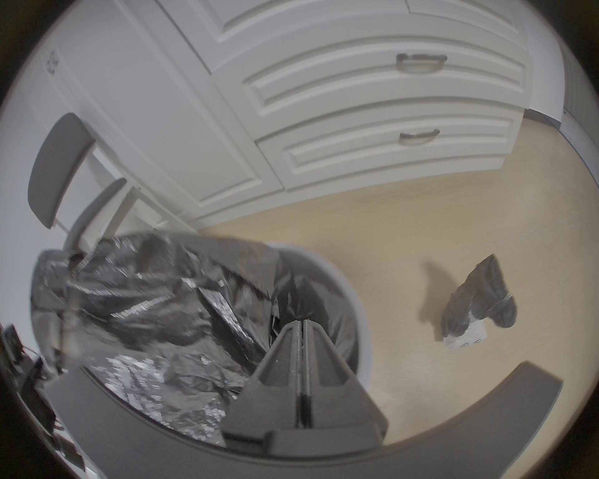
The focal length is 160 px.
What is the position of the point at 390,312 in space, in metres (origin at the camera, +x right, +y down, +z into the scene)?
(0.194, 0.152, 0.300)

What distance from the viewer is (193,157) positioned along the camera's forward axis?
380 mm

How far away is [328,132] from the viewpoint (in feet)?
1.084

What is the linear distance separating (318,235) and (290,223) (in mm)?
114

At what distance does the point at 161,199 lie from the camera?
0.525 meters

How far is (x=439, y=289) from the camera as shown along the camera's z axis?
27.6 centimetres

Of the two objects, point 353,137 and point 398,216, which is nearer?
point 353,137

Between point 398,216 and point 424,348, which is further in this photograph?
point 398,216

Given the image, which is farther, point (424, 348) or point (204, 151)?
point (204, 151)

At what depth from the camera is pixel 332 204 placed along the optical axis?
502 millimetres

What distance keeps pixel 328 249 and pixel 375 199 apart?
0.210 meters

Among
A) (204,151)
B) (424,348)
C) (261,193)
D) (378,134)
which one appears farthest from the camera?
(261,193)

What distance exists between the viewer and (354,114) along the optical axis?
0.936ft

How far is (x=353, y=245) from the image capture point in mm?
409

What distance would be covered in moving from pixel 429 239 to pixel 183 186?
0.772 m

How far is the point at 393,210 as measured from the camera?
16.16 inches

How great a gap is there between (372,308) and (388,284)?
0.217 ft

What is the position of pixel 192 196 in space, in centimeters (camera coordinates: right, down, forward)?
(-39.7, -16.4, 52.4)

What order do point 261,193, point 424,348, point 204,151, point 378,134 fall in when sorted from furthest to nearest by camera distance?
point 261,193 > point 204,151 > point 378,134 > point 424,348

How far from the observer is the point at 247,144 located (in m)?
0.362

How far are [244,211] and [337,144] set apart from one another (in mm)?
414

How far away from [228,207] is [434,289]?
0.687 m

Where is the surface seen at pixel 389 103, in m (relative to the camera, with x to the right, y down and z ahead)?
(0.191, -0.288, 0.248)
